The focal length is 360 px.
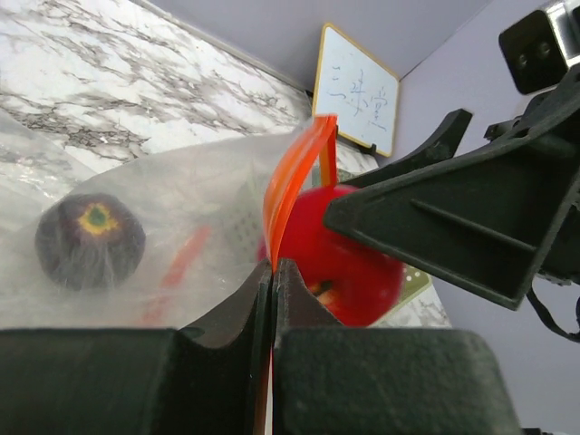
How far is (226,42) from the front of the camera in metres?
0.692

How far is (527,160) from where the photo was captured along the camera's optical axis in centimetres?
13.8

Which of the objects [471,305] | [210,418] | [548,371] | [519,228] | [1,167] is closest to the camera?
[210,418]

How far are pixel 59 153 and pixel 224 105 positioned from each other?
285 mm

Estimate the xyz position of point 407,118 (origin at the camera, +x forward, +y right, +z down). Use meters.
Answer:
(0.896, 0.289, -0.263)

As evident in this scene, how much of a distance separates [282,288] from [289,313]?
0.063 feet

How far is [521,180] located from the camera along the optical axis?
139 millimetres

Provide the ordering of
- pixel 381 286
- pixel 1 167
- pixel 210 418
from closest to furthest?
pixel 210 418, pixel 381 286, pixel 1 167

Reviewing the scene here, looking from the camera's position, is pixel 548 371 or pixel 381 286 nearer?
pixel 381 286

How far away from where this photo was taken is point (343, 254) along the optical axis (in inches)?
6.49

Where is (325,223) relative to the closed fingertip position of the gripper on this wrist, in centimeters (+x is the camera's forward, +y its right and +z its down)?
(-0.4, 2.0, -1.8)

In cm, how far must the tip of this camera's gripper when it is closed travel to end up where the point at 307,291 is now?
4.6

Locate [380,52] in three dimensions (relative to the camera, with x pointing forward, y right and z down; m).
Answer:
(0.828, 0.204, -0.399)

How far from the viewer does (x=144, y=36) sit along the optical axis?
526 millimetres

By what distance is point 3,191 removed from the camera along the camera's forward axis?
0.956 feet

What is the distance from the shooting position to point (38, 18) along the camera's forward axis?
40.9 centimetres

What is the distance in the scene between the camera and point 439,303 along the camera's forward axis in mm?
728

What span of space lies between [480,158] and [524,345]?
2.225ft

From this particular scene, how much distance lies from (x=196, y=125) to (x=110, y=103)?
116mm

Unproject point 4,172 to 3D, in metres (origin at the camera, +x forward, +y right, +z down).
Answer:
(0.299, -0.247, -0.042)

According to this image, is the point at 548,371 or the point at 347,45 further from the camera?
the point at 347,45

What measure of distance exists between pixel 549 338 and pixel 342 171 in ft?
1.590

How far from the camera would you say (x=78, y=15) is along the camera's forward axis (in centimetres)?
45.5

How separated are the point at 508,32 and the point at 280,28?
1.925 feet

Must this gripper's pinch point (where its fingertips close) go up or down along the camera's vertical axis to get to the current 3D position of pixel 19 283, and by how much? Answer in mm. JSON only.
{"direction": "down", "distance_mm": 28}

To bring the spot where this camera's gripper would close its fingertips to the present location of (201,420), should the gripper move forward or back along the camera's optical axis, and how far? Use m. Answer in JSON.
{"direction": "back", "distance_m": 0.107}

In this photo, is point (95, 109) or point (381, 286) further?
point (95, 109)
